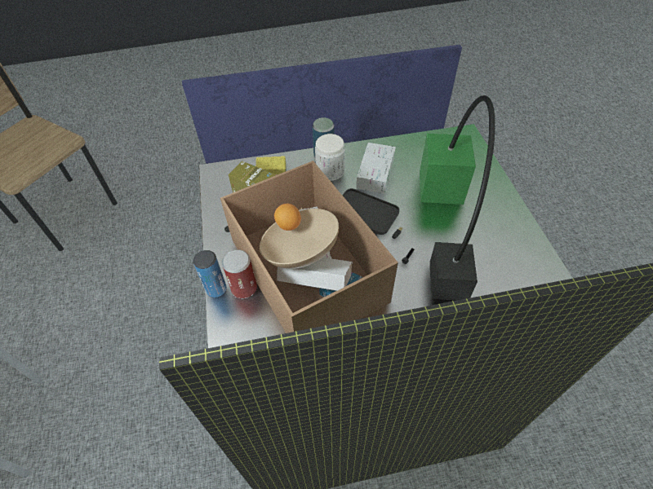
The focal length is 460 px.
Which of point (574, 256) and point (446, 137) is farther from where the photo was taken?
point (574, 256)

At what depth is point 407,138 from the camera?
59.11 inches

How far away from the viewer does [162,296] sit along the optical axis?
2245 millimetres

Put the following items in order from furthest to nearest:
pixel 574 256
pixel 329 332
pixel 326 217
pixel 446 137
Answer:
pixel 574 256, pixel 446 137, pixel 326 217, pixel 329 332

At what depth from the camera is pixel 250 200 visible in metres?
1.17

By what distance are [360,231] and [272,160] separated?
45.7 cm

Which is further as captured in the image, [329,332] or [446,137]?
[446,137]

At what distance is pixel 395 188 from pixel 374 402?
24.68 inches

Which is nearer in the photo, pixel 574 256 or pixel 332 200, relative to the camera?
pixel 332 200

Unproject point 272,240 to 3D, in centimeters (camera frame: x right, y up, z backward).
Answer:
(-13.4, 1.1, -113.1)

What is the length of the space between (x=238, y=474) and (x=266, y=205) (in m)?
1.13

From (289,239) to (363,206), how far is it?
281mm

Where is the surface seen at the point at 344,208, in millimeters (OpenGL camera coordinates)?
(43, 89, -1125)

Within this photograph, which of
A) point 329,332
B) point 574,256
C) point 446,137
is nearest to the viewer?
point 329,332

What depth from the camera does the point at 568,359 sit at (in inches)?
42.23

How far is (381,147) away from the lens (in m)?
1.41

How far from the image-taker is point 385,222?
4.198ft

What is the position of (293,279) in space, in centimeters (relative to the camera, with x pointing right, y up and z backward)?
(-7.7, -8.3, -107.1)

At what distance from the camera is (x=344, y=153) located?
1.33 m

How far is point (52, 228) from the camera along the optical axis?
252.5 centimetres

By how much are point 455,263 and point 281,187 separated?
1.573 ft

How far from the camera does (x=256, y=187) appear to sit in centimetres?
114.9

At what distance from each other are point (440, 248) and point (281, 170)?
54.7cm
